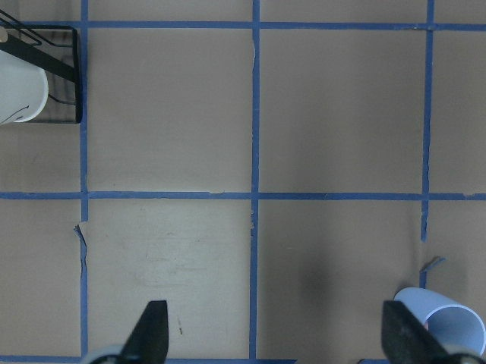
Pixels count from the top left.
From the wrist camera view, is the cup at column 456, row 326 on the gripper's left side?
no

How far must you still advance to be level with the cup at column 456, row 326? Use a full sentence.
The approach-axis offset between the TCP and the cup at column 456, row 326 is 26.5 cm.

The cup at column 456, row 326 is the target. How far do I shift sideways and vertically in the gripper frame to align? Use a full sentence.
The gripper should go 25.1 cm to the right and 15.3 cm down.

